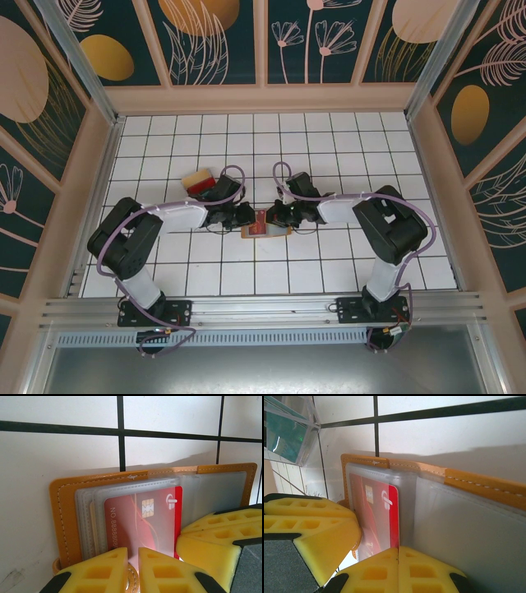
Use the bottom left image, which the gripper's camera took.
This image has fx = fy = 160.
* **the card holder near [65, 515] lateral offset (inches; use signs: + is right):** -1.3
